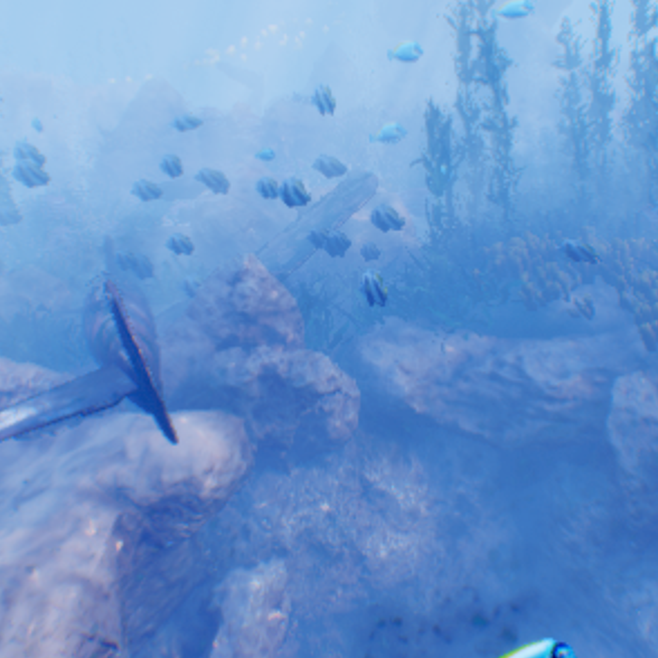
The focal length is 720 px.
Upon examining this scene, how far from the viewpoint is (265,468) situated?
12.8 metres

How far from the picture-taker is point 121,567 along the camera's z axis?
31.0ft

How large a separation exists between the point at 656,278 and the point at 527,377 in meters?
2.97

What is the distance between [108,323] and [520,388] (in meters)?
7.02

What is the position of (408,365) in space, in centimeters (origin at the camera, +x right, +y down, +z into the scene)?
(148, 59, 1344)

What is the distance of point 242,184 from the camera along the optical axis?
21.5 m

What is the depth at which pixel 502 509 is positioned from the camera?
14.0 metres

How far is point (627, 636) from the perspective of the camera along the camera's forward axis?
479 inches

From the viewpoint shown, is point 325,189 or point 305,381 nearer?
point 305,381

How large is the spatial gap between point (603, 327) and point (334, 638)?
7.30 metres

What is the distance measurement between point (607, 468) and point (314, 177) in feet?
55.7

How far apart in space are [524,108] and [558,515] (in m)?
24.0

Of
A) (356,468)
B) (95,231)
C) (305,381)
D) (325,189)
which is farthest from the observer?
(95,231)

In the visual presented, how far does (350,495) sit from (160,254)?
10666 millimetres

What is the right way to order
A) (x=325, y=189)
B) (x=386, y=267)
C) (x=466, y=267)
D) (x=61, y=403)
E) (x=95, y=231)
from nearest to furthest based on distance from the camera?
(x=61, y=403), (x=466, y=267), (x=386, y=267), (x=325, y=189), (x=95, y=231)

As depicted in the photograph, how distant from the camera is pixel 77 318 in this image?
57.8 ft

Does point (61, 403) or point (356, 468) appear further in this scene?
point (356, 468)

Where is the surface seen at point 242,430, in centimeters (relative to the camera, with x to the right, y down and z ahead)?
(-134, 150, 1156)

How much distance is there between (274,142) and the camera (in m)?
27.8

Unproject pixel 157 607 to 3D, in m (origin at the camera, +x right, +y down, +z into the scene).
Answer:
(-2.43, 3.87, 10.91)

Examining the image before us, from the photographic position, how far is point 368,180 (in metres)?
16.2

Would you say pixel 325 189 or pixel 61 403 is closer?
pixel 61 403

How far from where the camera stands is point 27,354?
48.3 feet
